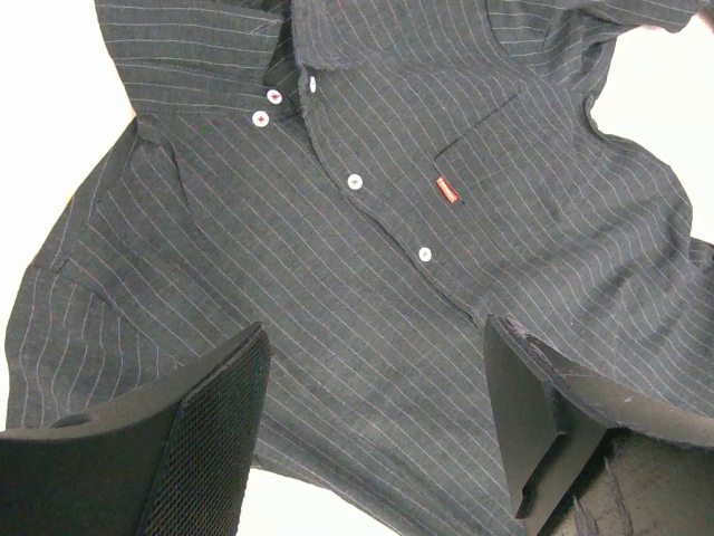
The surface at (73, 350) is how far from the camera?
0.327 metres
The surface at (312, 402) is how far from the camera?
0.365 metres
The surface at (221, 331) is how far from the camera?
0.345 metres
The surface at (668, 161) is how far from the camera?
0.479 metres
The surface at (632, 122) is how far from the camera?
0.467 metres
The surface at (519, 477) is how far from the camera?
0.106 metres
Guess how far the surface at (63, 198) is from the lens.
0.330 metres
